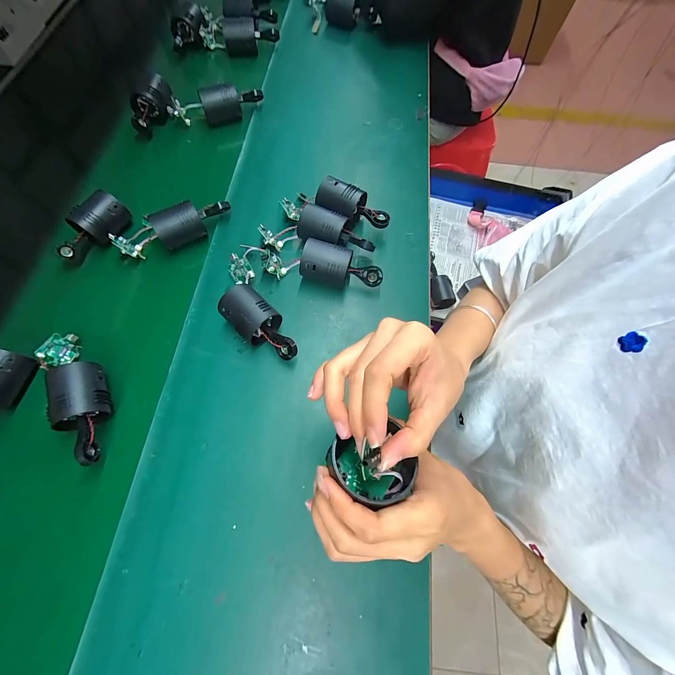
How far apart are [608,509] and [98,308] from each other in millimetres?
590

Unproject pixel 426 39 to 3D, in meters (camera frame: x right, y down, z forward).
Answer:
(0.215, -0.724, 0.743)

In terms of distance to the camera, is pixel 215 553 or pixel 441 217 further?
pixel 441 217

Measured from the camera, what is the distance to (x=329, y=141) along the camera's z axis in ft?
1.880

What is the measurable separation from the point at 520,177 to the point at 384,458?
2267 mm

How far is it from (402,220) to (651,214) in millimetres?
356

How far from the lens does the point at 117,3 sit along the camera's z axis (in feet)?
2.738

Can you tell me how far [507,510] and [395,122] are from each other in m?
0.684

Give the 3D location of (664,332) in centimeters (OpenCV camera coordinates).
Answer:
(19.3, -0.3, 18.1)

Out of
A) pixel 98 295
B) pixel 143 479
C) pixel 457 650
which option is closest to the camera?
pixel 143 479

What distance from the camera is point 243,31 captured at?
68.1cm

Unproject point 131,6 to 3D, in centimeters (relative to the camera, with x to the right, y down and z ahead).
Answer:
(-58.8, -94.7, 87.5)

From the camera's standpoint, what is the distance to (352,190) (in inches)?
18.10

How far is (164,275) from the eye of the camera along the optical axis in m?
0.487

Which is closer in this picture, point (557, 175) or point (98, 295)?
point (98, 295)

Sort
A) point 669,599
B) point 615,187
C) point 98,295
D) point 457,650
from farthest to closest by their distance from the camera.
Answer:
point 457,650 → point 98,295 → point 615,187 → point 669,599

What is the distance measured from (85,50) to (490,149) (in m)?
1.220

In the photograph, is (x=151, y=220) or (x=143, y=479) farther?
(x=151, y=220)

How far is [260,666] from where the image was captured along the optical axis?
298 mm

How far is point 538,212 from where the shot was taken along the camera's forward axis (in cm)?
86.7

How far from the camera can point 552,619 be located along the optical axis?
27.4 cm

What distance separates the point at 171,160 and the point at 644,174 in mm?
794

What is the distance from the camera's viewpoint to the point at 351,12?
0.730 meters
